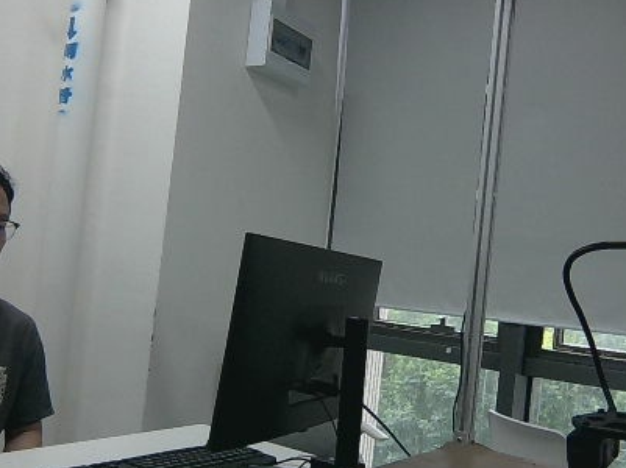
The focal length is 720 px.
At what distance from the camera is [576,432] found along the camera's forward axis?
52.8 cm

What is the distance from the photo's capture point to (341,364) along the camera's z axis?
52.38 inches

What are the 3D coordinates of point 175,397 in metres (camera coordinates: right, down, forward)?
(-0.460, 0.548, 2.432)

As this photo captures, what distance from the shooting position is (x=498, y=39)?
4.550ft

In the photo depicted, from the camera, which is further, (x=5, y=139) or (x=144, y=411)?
(x=5, y=139)

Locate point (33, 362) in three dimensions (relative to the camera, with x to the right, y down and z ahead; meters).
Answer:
(-0.647, 0.300, 1.703)

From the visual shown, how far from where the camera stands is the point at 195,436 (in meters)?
1.64

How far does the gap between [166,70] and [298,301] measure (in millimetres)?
1487

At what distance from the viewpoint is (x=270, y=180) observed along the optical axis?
2790 millimetres

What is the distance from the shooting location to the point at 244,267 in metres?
1.01

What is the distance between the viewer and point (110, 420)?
2.39m

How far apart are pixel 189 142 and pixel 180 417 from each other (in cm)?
92.4

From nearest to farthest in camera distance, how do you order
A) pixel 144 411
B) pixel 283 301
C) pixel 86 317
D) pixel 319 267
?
pixel 283 301 < pixel 319 267 < pixel 144 411 < pixel 86 317

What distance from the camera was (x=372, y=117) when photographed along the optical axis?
120.49 inches

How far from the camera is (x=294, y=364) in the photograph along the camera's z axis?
116.5 cm

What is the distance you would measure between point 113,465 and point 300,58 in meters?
1.86

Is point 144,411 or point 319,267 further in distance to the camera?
point 144,411

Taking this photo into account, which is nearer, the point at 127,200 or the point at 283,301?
the point at 283,301

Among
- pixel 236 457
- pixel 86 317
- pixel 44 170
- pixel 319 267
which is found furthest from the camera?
pixel 44 170

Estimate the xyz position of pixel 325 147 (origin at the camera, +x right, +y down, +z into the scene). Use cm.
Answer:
(5.4, -36.6, 309.0)

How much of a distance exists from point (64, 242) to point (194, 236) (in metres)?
0.43

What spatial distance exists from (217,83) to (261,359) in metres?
1.63

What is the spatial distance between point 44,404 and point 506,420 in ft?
4.12
